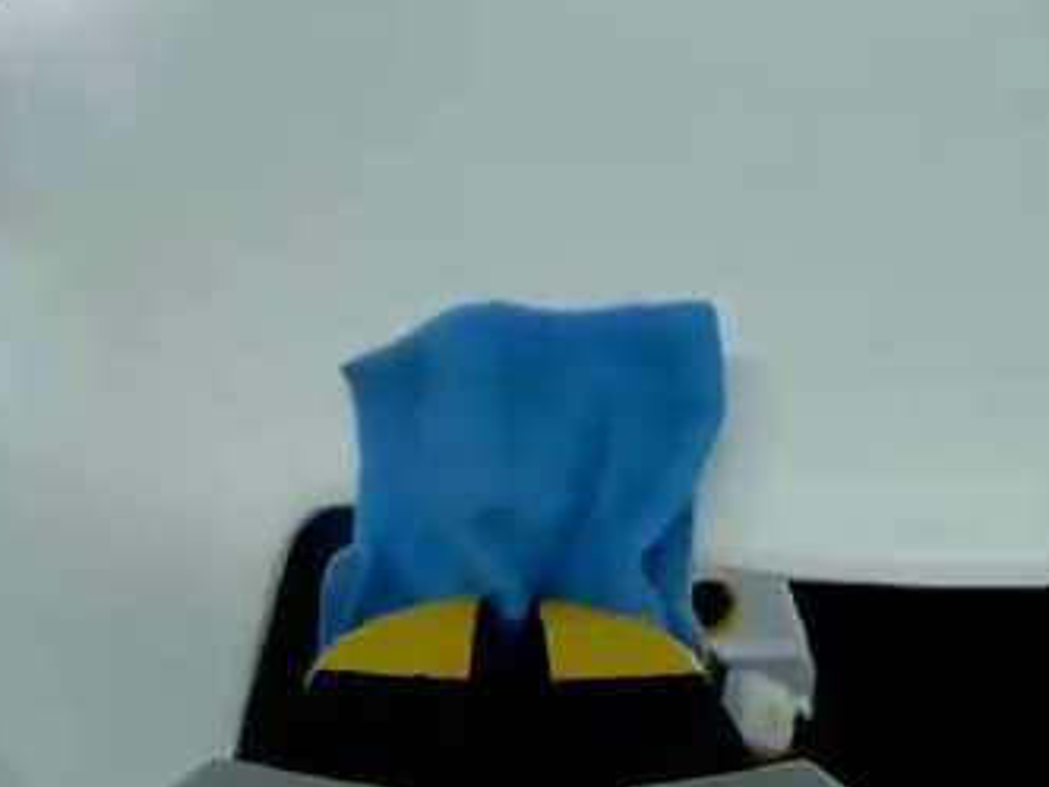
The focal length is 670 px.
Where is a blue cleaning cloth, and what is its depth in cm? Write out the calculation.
Position in the image: (535, 440)
Endpoints: (361, 475), (699, 475)
Apparent size = 699 - 361 = 338 px
Real size: about 6.2 cm
Depth = focal length * real size / apparent size = 670 * 6.2 / 338 = 12.3 cm
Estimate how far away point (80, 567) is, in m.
0.181
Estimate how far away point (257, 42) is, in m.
0.273
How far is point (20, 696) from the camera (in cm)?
16.6
